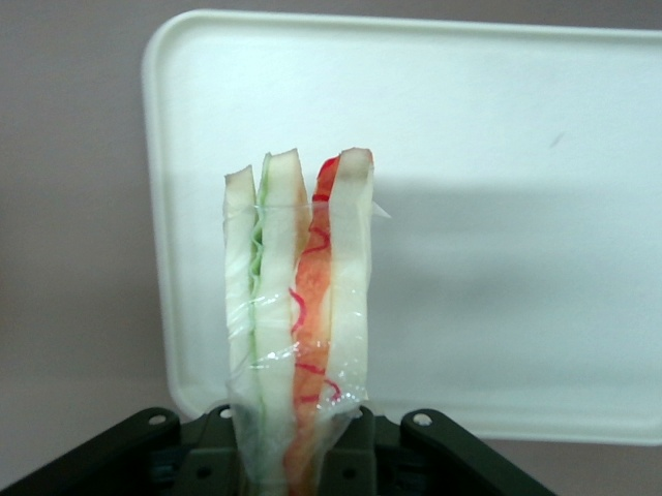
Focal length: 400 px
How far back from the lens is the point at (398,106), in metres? I'd say 0.24 m.
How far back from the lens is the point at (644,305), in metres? I'd say 0.27 m.
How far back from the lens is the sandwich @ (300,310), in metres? I'd say 0.11 m.
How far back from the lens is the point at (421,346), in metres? I'd say 0.28 m.
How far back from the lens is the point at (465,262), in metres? I'd say 0.26 m.
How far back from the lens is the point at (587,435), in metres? I'd say 0.30 m.
